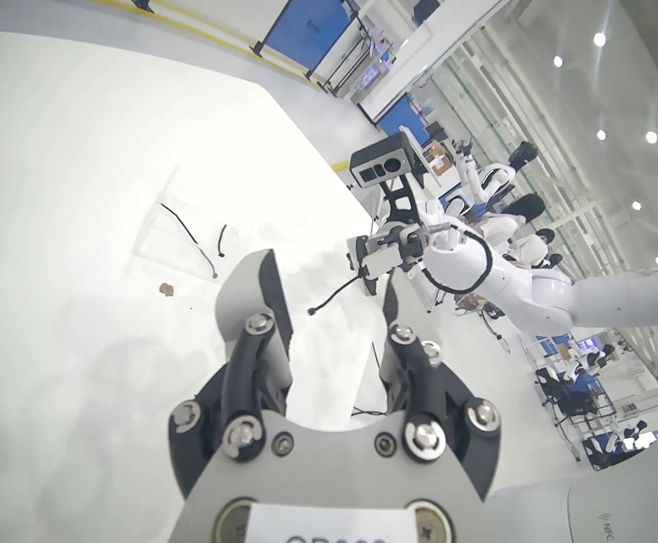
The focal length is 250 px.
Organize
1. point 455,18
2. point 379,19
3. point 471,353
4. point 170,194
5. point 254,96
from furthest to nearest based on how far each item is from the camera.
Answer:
point 379,19, point 455,18, point 471,353, point 254,96, point 170,194

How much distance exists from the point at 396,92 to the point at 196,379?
16.717ft

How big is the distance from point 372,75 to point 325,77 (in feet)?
2.743

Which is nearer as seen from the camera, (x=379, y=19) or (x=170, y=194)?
(x=170, y=194)

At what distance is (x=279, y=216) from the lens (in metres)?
0.405

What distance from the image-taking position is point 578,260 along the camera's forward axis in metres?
4.457

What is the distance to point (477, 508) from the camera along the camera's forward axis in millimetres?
47

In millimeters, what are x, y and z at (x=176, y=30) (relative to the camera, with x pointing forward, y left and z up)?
(1700, 1198, 1821)

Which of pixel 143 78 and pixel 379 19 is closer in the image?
pixel 143 78

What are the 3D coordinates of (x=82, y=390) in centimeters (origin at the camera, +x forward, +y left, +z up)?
(15.0, 16.6, -7.8)

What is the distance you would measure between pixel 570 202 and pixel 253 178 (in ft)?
20.003

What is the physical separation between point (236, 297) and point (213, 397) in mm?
37

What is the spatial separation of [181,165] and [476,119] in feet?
18.318

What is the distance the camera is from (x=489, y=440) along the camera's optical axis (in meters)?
0.062

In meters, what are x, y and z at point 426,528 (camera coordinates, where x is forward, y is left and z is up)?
(0.046, -0.019, -0.052)

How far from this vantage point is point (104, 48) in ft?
1.000

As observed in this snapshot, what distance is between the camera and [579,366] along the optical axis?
359.0cm

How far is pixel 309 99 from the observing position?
129.01 inches

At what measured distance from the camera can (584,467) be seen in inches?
120.08

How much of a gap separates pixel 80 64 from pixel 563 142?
5961 millimetres

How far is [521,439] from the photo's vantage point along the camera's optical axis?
2.285 metres

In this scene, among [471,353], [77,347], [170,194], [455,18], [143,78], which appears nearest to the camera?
[77,347]

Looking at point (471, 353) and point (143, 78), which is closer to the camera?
point (143, 78)
